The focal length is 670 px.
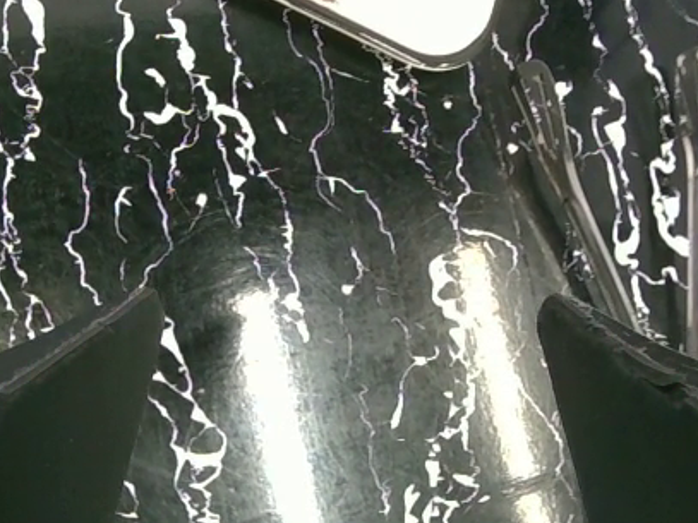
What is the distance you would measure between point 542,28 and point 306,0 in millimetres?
161

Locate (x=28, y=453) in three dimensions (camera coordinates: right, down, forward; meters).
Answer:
(-0.044, 0.026, 0.093)

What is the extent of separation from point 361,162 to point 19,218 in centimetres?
17.6

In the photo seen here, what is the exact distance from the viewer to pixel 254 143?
14.00 inches

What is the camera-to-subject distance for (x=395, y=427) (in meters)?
0.37

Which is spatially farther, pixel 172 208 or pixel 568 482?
pixel 568 482

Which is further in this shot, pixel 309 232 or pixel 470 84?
pixel 470 84

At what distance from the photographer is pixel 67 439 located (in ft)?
0.34

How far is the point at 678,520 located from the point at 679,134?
1.374 ft

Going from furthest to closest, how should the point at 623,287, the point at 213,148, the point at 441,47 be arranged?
the point at 623,287 → the point at 441,47 → the point at 213,148

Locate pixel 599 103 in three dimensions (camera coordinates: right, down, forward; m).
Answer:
(0.163, -0.103, 0.428)

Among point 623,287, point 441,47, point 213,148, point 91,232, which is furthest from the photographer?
point 623,287

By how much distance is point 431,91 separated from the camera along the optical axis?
0.39m

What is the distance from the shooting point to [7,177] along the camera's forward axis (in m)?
0.32

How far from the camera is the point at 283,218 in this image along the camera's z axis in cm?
35.8

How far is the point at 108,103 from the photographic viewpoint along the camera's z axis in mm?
334

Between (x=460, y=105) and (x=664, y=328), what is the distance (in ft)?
0.65

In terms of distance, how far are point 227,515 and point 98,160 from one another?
0.19 m

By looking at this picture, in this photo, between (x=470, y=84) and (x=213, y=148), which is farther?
(x=470, y=84)

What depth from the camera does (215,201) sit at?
34.7 centimetres

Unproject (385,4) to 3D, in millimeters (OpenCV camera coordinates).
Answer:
(21, -149, 379)

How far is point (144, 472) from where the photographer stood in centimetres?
32.7

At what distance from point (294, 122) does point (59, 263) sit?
140mm
